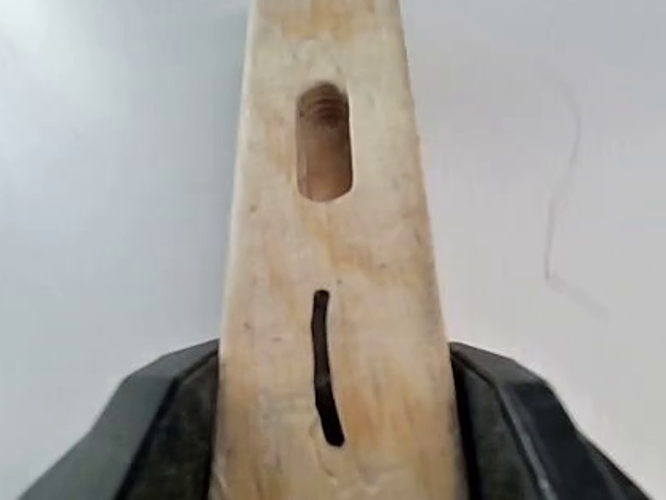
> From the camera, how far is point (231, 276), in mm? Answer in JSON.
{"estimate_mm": 92}
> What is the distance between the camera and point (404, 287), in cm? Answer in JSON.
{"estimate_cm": 8.7}
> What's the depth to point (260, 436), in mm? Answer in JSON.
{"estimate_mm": 76}
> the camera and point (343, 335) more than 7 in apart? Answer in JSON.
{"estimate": false}
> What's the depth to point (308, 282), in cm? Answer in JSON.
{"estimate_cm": 8.9}
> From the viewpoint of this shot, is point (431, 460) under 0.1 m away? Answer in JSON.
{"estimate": true}
